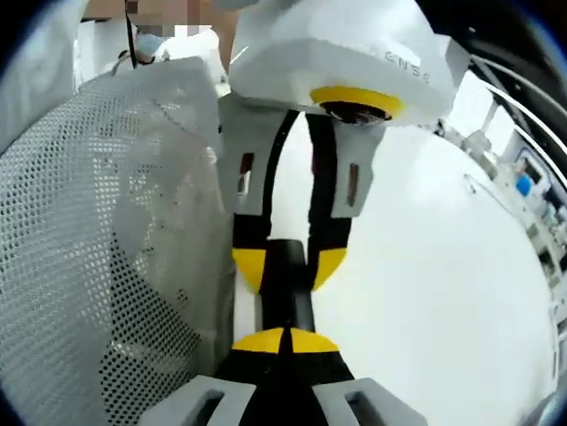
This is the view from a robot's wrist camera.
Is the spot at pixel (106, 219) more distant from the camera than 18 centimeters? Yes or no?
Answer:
no
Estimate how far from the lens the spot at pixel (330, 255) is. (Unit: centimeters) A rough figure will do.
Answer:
13
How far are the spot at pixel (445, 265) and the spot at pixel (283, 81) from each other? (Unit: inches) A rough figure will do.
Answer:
11
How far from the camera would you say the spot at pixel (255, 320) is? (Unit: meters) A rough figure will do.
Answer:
0.14
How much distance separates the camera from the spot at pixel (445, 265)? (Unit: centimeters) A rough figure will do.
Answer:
20
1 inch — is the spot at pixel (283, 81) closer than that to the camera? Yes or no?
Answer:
no
